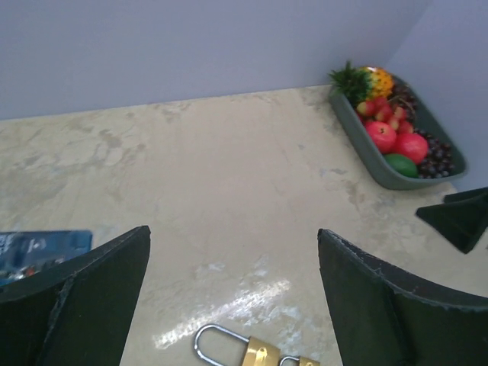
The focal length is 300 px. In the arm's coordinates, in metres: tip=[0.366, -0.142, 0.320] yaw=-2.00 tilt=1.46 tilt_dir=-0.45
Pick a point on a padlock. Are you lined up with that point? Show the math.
Padlock: at (261, 354)
Spot straight below the gripper: (185, 335)
Error right in the image ≈ 0.101 m
Error up in the image ≈ -0.021 m
Image right, in the arm's axes = (cos(yaw), sin(yaw)) = (cos(-2.00), sin(-2.00)) = (-0.416, -0.909)
Image up, in the arm's axes = (-sin(yaw), cos(yaw)) = (0.909, -0.416)
Move = error right · image right + error up · image up = 0.101 · (-0.416, -0.909) + (-0.021) · (0.909, -0.416) = (-0.061, -0.083) m
New position = tip + move = (0.366, -0.142) + (-0.061, -0.083) = (0.305, -0.225) m
Distance to move = √((-0.061)² + (-0.083)²) = 0.103 m
Lined up (within 0.02 m)? 0.103 ≥ 0.02, so no
